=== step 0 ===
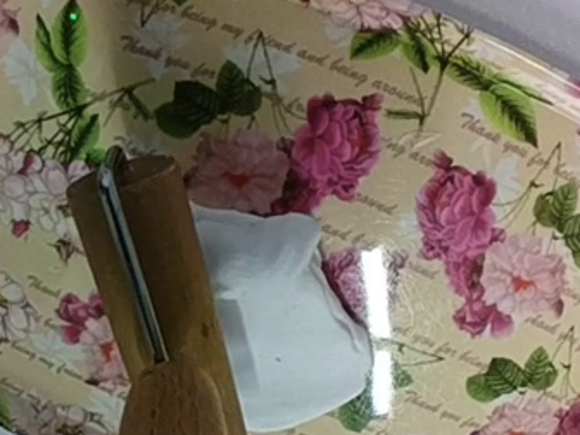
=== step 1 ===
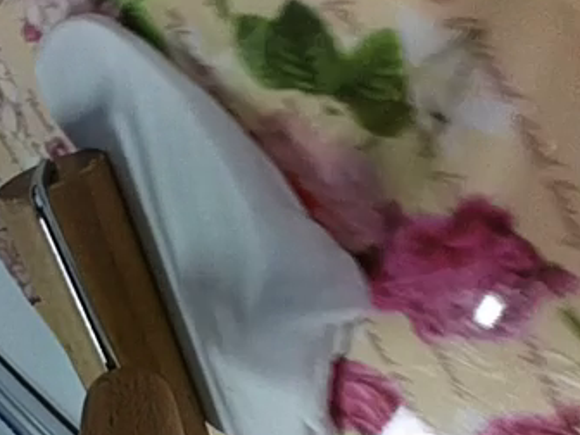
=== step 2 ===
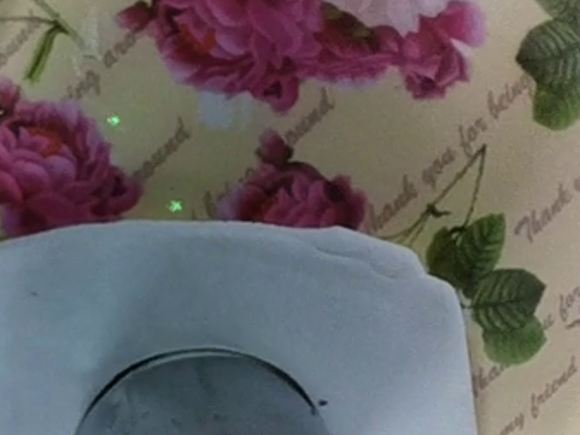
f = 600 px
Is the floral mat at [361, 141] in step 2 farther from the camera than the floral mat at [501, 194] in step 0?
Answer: no
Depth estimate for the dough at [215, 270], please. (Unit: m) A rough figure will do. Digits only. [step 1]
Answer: 0.14
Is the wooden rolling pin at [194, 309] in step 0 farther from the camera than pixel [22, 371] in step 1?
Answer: no
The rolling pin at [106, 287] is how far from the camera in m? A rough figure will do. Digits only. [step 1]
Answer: 0.14
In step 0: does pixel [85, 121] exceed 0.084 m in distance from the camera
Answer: yes
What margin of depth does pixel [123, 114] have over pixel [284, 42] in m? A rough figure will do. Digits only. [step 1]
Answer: 0.03
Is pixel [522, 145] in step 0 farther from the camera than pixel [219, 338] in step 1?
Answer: yes
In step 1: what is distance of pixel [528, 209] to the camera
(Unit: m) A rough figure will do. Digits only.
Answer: 0.09
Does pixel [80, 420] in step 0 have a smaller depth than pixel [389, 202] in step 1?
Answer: no
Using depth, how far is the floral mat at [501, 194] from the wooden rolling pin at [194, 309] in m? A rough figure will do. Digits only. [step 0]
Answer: 0.11
